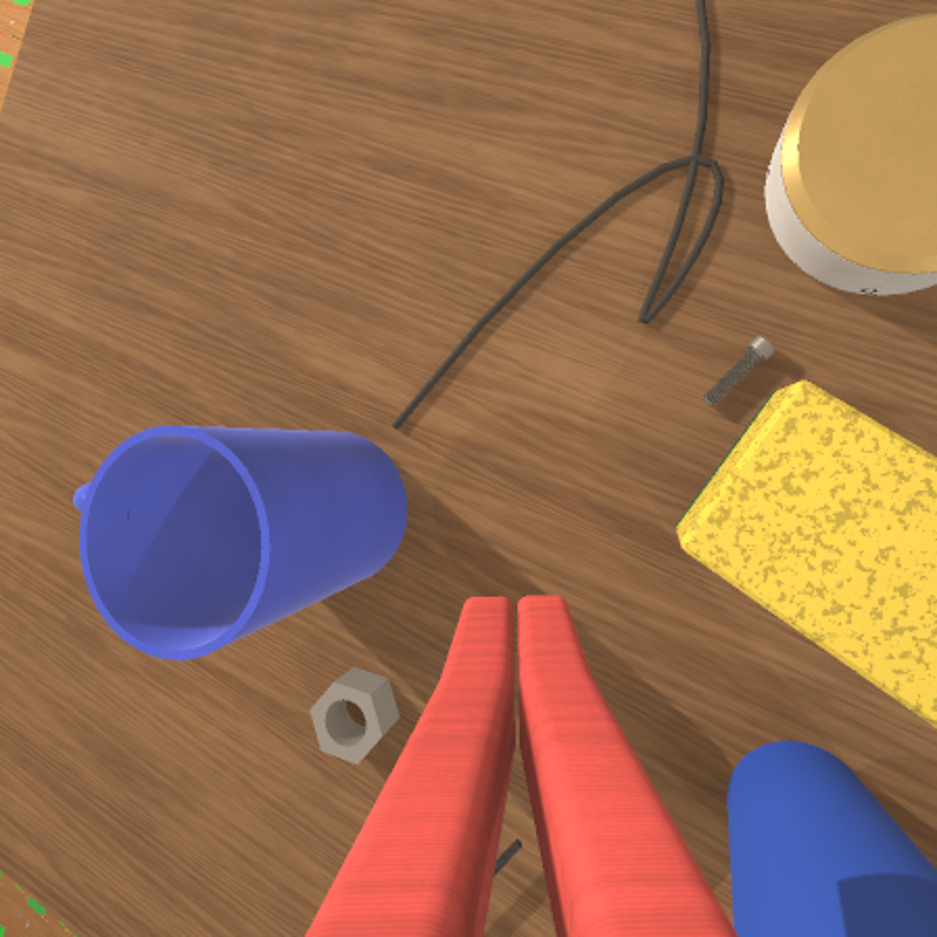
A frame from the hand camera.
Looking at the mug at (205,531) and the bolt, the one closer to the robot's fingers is the bolt.
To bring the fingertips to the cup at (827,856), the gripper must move 8.4 centimeters to the right, 7.9 centimeters down and 1.5 centimeters forward.
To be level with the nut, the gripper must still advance 11.3 centimeters.
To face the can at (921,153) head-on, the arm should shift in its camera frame up.
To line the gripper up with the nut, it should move 8.2 centimeters to the left and 12.5 centimeters down.
